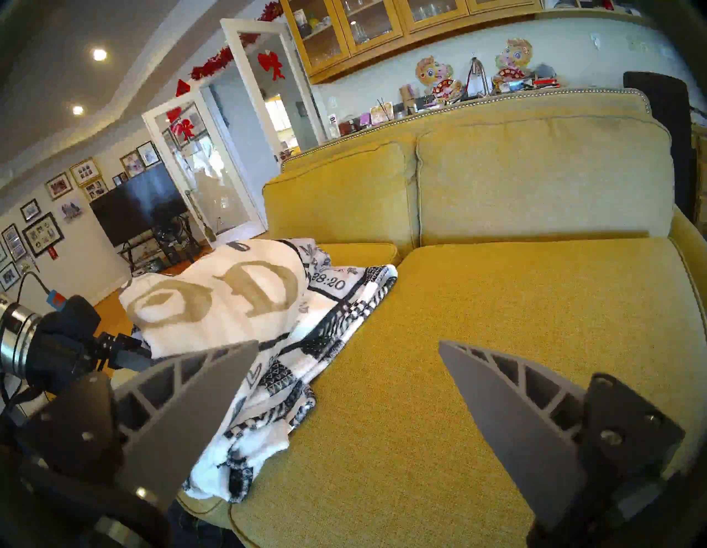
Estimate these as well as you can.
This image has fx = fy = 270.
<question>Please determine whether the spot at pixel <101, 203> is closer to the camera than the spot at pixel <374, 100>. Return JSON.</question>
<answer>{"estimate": false}</answer>
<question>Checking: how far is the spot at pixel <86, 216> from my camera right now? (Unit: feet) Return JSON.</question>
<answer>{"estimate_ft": 11.5}</answer>
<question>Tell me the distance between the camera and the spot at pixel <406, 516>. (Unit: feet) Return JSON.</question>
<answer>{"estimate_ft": 0.7}</answer>
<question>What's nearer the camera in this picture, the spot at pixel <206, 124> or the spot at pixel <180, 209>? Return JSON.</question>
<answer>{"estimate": "spot at pixel <206, 124>"}</answer>
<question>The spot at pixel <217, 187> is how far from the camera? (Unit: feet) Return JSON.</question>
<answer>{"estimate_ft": 11.6}</answer>
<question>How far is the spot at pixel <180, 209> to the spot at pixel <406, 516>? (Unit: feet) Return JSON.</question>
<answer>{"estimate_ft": 15.1}</answer>
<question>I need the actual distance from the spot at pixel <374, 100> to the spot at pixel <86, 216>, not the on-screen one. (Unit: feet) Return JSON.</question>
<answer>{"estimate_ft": 15.0}</answer>
